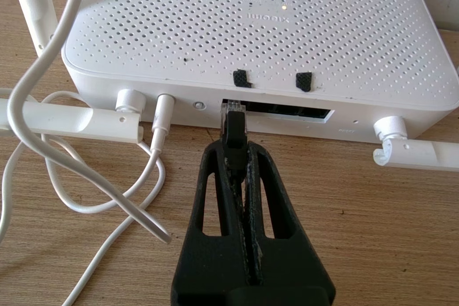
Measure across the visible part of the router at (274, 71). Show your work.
True size ≈ 19.6 cm
Opposite edges: (68, 71), (456, 71)
Size in pixels = 456 - 68 = 388 px
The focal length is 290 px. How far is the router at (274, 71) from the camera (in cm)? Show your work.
Distance from the camera = focal length · true size / size in pixels = 290 · 19.6 / 388 = 14.6 cm
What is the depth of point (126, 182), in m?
0.14
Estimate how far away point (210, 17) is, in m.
0.15
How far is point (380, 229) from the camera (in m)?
0.14
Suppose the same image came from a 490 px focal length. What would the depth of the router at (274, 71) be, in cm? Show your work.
Distance from the camera = focal length · true size / size in pixels = 490 · 19.6 / 388 = 24.8 cm
